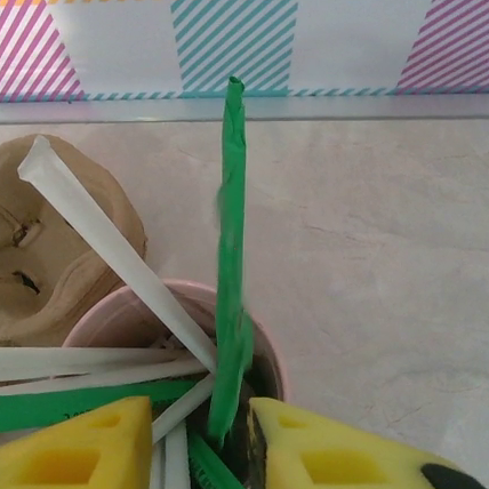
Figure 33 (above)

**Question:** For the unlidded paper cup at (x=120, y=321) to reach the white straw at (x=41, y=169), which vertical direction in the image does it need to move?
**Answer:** Up

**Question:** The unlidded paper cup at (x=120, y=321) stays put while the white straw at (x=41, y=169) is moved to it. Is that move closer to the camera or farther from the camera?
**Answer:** Farther

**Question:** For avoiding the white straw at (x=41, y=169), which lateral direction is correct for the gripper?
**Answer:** Right

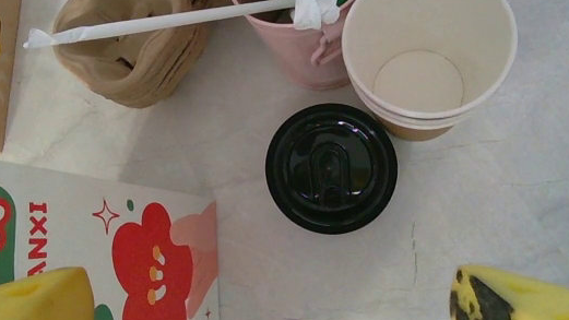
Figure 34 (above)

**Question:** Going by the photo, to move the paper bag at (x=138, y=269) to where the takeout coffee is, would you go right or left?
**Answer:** Right

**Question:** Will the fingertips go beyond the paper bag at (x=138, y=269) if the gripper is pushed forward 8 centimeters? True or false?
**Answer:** False

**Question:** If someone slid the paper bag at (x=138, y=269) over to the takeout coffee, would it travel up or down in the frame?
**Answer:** Up

